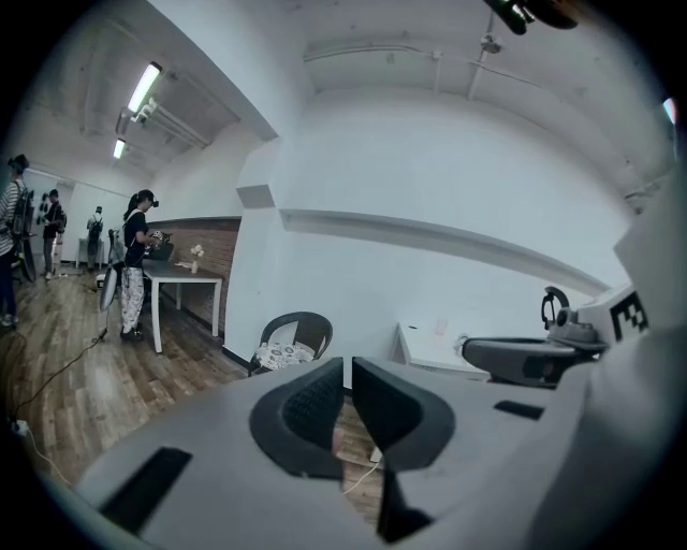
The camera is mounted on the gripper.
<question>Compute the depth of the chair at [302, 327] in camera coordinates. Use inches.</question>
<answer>The distance between the lens and the chair at [302, 327] is 50.1 inches.</answer>
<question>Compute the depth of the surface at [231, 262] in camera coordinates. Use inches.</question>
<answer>The distance between the lens and the surface at [231, 262] is 63.8 inches.</answer>
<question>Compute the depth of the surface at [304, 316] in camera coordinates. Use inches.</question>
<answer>The distance between the lens and the surface at [304, 316] is 51.1 inches.</answer>
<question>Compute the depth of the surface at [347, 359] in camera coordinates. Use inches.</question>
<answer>The distance between the lens and the surface at [347, 359] is 48.8 inches.</answer>
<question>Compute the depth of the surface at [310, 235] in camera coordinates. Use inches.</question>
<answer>The distance between the lens and the surface at [310, 235] is 53.6 inches.</answer>
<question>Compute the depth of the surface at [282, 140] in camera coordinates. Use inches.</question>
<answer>The distance between the lens and the surface at [282, 140] is 43.5 inches.</answer>
